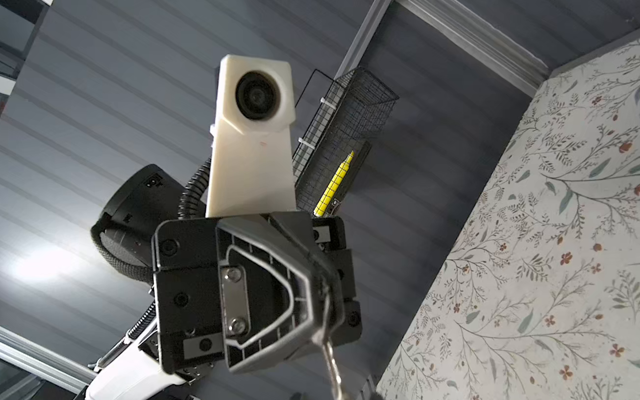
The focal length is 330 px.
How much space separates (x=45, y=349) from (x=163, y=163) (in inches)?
17.91

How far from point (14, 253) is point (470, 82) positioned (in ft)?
3.38

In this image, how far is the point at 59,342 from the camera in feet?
2.36

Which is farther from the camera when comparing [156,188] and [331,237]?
[156,188]

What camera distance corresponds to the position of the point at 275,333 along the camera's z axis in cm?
11.6

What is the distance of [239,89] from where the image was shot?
163 mm

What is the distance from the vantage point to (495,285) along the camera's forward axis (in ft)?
1.62

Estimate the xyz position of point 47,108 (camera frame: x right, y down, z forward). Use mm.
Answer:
(-546, -169, 709)

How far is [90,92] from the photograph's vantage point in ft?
2.33

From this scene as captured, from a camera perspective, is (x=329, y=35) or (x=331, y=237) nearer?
(x=331, y=237)

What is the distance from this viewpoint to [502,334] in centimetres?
43.1

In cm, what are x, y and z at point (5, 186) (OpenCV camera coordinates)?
(-63.9, -2.2, 71.2)

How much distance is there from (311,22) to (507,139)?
1.624ft

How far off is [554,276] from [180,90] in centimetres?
73.0

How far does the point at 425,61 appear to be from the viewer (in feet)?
2.40

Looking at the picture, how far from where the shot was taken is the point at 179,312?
0.15 metres

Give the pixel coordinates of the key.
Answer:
[335, 379]

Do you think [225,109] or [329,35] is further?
[329,35]
